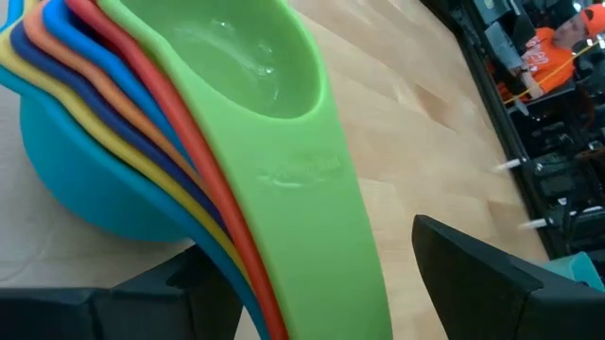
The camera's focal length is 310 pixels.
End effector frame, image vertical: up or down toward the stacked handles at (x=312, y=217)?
up
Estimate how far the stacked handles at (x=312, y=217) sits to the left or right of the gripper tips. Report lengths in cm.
left: 0.8 cm
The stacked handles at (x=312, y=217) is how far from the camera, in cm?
approximately 6.9 cm
